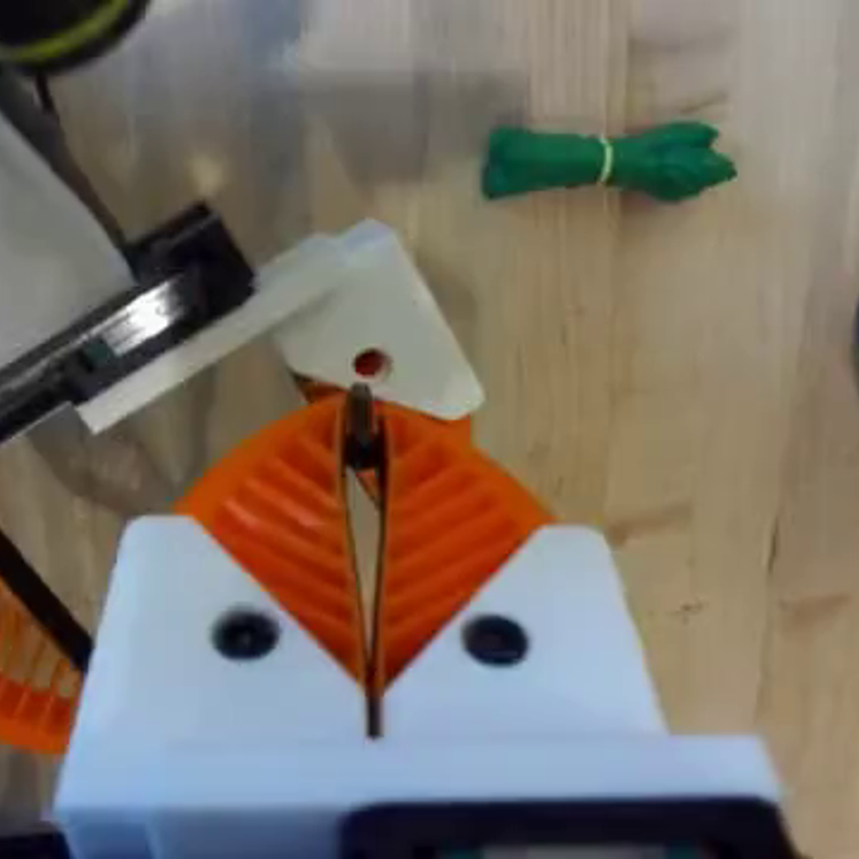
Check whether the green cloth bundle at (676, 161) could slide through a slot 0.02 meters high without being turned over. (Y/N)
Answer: N
